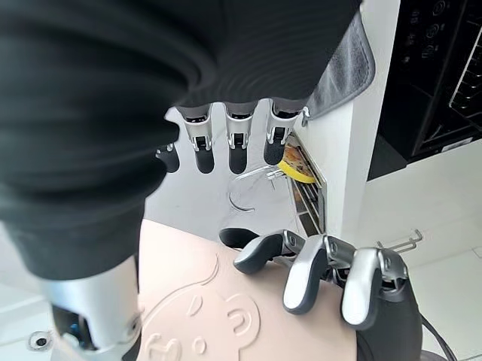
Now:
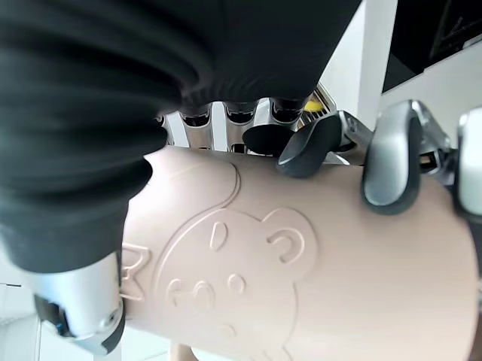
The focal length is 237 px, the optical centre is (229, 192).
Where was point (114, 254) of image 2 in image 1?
on the gripper
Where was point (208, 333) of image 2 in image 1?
out of view
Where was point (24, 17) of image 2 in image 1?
on the gripper
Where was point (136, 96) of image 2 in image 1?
on the gripper
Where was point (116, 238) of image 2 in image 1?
on the gripper
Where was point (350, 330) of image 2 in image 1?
out of view
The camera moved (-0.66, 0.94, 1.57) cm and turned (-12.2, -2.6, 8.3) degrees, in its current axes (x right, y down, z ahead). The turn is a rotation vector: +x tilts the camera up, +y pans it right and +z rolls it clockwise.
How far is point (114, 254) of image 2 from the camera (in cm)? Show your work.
Same point in image 1: it moves with the camera, so can't triangulate
Depth ≈ 7.1 cm
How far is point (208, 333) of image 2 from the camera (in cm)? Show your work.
Same point in image 1: out of view, so can't triangulate
Depth ≈ 8.2 cm
